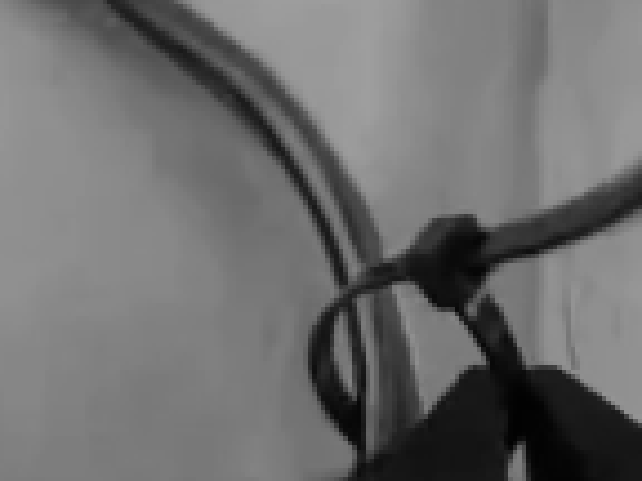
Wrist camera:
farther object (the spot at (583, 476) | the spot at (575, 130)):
spot at (575, 130)
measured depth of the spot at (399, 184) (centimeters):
19
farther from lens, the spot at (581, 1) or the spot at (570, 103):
spot at (581, 1)
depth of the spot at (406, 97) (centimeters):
21
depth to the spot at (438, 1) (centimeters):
24
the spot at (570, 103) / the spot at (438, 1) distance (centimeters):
5
